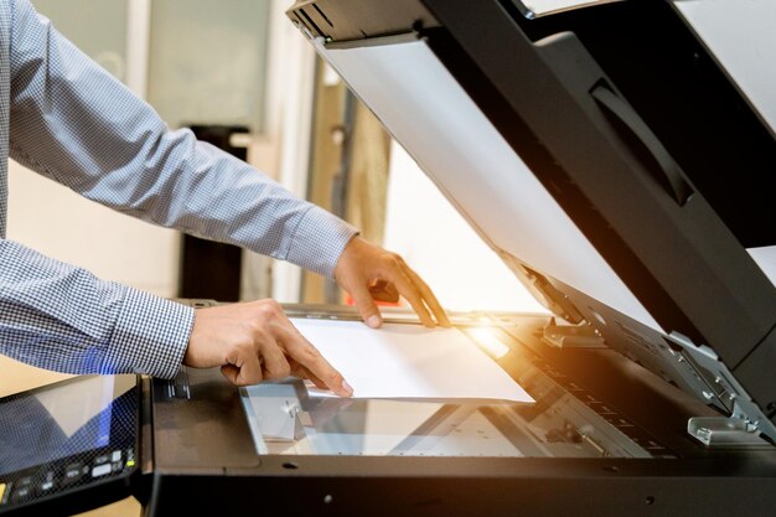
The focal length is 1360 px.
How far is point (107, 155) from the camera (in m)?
1.606
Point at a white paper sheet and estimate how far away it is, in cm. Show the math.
Position in the image: (410, 361)
Edges: (294, 324), (532, 398)
Apparent span = √((532 - 294)² + (398 - 324)²) = 249 px
Real span ≈ 24.5 cm
Depth = focal length × real span / apparent span = 1360 × 24.5 / 249 = 133.8 cm
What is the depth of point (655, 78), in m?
1.125
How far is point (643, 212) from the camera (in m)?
1.005
